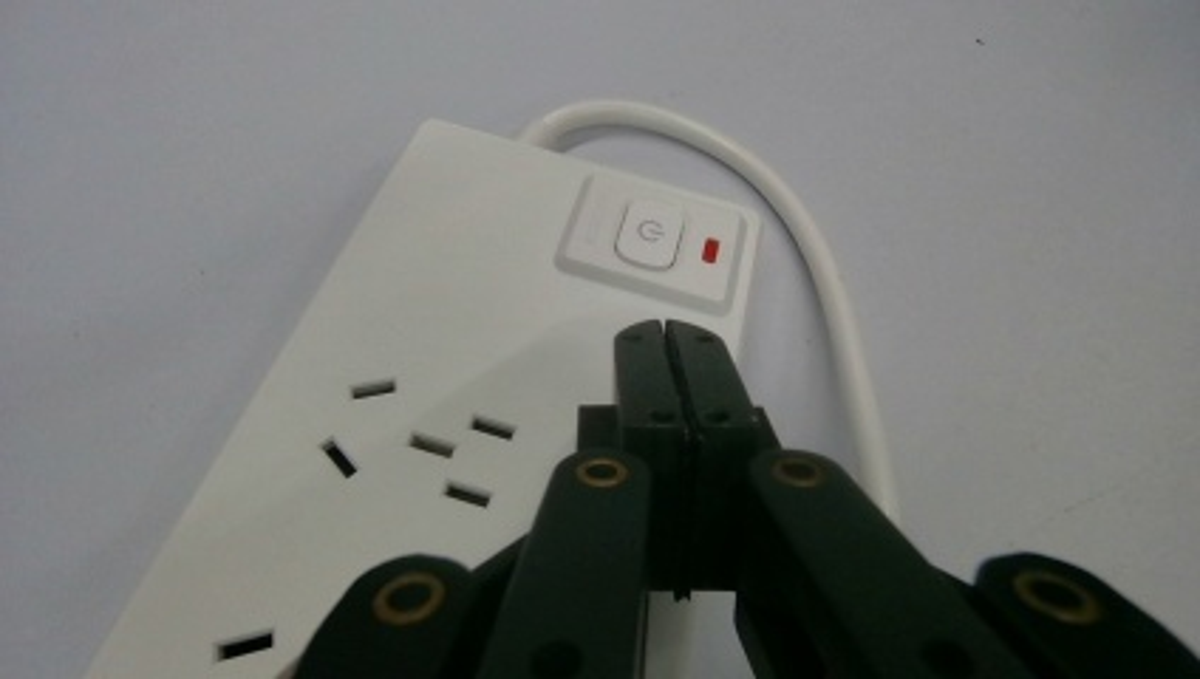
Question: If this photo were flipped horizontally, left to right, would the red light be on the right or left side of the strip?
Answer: left

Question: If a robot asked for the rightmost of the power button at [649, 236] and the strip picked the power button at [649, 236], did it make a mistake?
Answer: no

